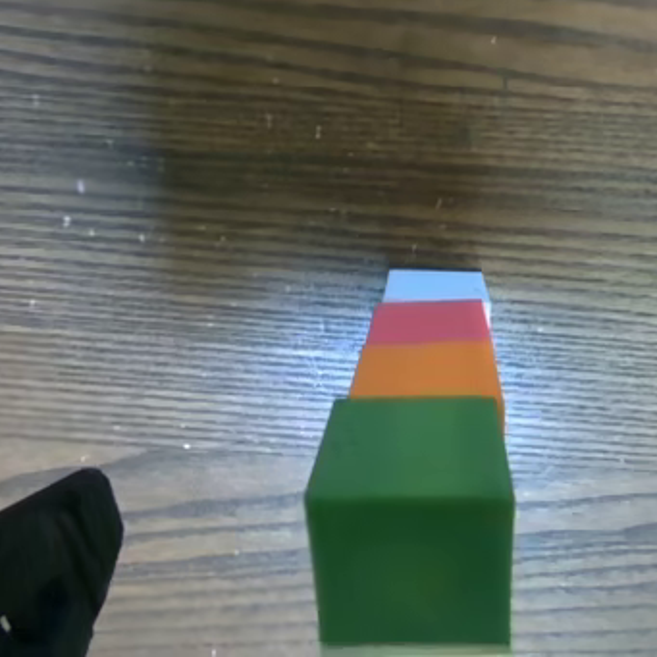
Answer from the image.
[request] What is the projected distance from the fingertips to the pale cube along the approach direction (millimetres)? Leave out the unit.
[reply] 73
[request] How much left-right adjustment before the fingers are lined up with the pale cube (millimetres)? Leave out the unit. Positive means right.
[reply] 4
